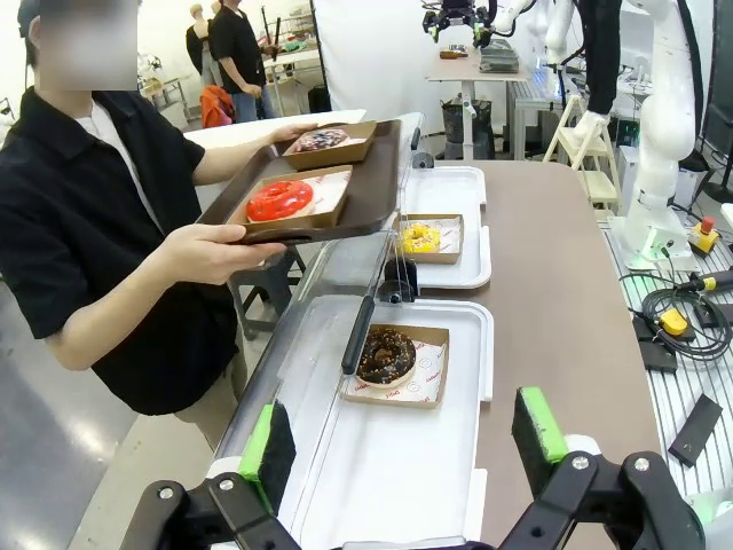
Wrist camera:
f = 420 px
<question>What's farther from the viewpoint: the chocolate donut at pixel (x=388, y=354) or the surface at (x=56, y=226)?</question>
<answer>the chocolate donut at pixel (x=388, y=354)</answer>
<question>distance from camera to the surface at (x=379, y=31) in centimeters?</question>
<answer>approx. 254 cm</answer>
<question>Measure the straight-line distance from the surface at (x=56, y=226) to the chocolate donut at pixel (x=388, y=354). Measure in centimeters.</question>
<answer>approx. 48 cm</answer>
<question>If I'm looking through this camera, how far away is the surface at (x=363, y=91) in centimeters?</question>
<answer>approx. 289 cm</answer>
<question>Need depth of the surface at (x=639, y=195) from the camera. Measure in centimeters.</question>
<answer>approx. 84 cm</answer>
